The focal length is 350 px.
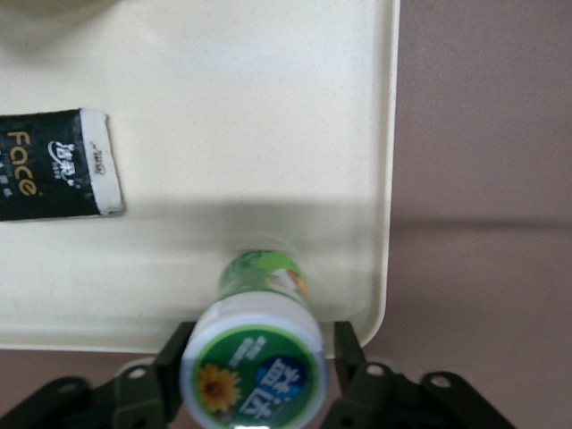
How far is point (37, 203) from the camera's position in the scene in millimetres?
174

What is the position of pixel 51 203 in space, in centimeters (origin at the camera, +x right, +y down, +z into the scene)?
(-12.2, -0.6, 17.4)

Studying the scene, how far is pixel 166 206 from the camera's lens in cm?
19.8

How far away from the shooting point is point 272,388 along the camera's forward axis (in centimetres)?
12.0

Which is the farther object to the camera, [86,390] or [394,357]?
[394,357]

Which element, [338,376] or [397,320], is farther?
[397,320]

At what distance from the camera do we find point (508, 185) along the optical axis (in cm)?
18.5

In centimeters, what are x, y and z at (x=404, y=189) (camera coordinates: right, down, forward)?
(6.3, -1.4, 19.0)

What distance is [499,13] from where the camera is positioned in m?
0.168

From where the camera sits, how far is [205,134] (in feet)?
0.618

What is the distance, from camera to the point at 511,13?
168 millimetres

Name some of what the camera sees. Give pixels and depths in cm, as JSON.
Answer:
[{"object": "green gum", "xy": [260, 358], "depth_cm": 11.9}, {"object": "beige tray", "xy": [269, 117], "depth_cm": 18.4}]

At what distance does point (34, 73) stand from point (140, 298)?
0.458 feet

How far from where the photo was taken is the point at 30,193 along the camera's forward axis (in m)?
0.172

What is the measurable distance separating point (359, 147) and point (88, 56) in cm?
15.4

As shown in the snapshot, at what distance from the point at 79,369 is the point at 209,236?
13.3 centimetres

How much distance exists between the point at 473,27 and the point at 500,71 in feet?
0.086
